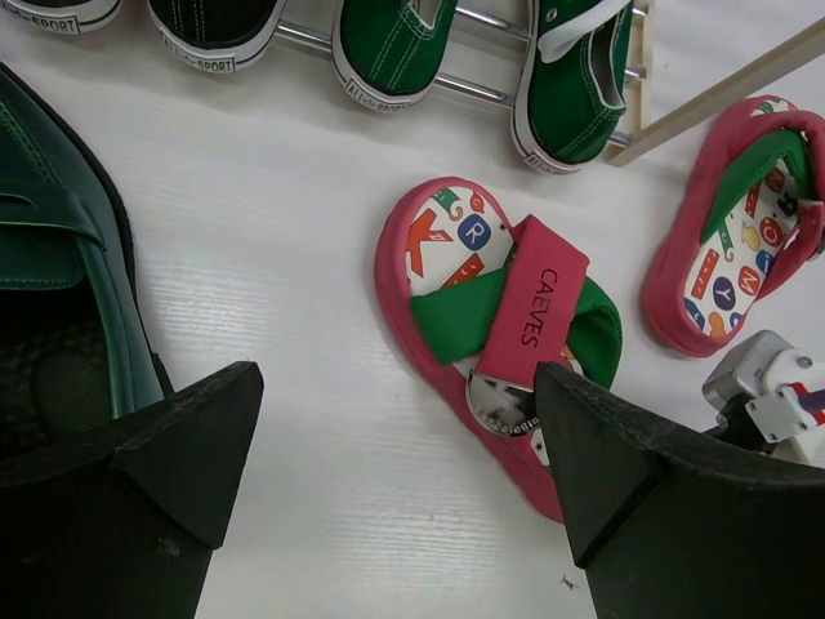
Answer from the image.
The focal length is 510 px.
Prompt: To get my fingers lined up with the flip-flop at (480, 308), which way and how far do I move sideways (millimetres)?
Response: 44 millimetres to the right

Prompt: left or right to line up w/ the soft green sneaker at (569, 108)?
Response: right

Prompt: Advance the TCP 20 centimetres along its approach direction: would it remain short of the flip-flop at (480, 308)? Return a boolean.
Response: false

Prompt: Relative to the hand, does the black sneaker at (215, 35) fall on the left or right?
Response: left

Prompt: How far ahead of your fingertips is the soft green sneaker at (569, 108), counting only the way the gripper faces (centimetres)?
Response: 21.2 centimetres

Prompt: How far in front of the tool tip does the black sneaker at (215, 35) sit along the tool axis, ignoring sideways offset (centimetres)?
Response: 19.5 centimetres

